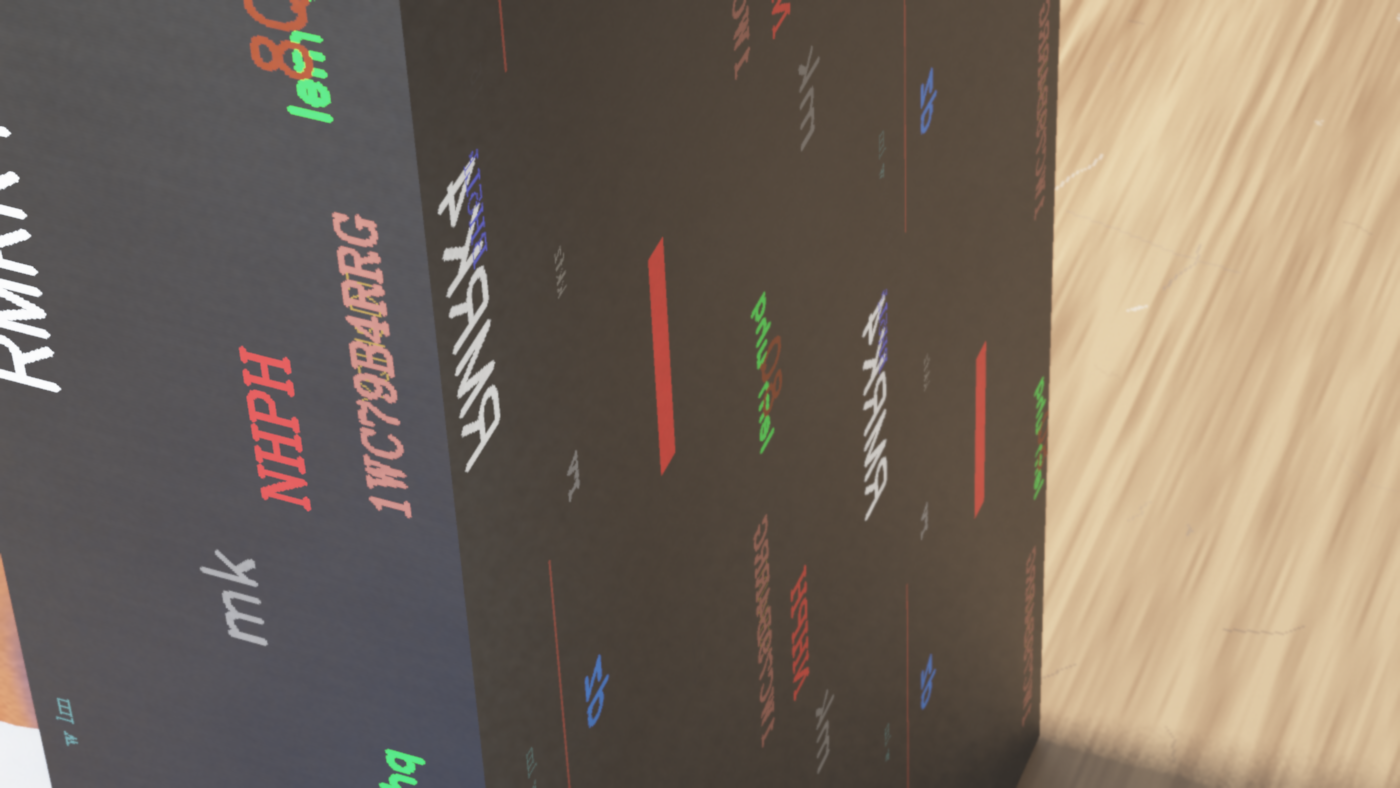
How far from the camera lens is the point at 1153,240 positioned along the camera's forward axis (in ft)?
2.502

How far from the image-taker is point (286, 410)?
391 millimetres

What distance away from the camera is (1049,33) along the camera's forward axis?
1.864 feet

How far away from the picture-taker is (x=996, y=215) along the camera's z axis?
0.564 metres

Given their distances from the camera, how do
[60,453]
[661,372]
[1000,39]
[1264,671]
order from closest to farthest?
[60,453] → [661,372] → [1000,39] → [1264,671]

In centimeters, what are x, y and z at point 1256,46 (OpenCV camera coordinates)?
(10.8, -6.8, 80.3)

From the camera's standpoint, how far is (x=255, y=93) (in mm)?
364

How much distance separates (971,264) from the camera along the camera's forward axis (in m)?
0.557

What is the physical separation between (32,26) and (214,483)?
0.055 m

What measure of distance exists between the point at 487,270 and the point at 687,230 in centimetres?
5.7

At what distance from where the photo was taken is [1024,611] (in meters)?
0.640

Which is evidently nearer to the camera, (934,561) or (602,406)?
(602,406)

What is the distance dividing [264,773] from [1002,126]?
0.554 ft

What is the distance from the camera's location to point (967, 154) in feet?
1.777

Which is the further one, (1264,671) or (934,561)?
(1264,671)

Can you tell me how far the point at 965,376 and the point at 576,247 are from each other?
0.557ft

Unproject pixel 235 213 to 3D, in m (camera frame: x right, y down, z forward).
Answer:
(-0.042, -0.016, 0.376)

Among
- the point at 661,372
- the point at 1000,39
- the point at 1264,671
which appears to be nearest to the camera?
the point at 661,372

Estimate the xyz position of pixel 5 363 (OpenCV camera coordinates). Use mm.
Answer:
(-68, -3, 403)

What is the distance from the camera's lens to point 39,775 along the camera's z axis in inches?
21.89

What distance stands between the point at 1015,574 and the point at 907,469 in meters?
0.082

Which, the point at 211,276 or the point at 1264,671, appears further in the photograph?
the point at 1264,671

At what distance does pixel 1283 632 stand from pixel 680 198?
0.921 ft
